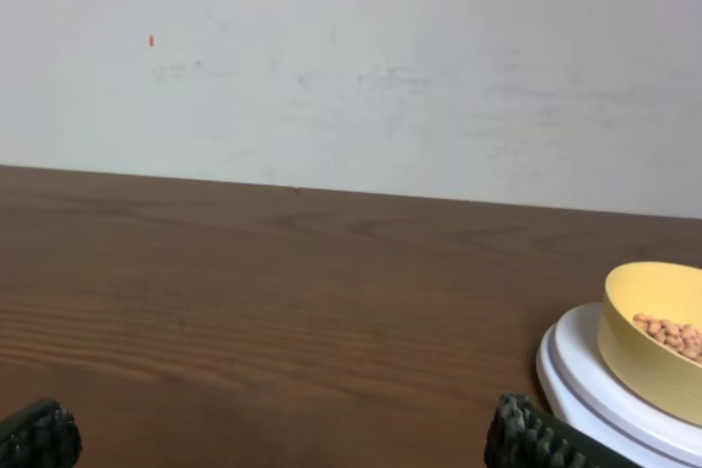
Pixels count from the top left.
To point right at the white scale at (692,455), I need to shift 22.3 cm right and 13.6 cm down.
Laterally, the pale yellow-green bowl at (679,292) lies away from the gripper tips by 27.4 cm right.
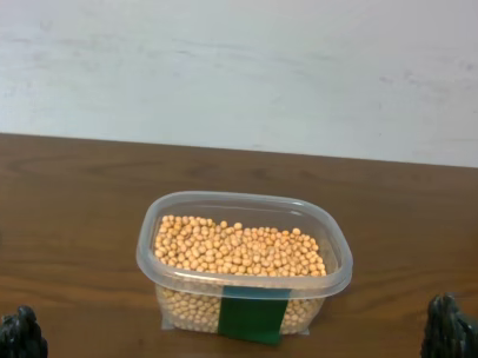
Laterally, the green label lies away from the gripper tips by 1.8 cm right.
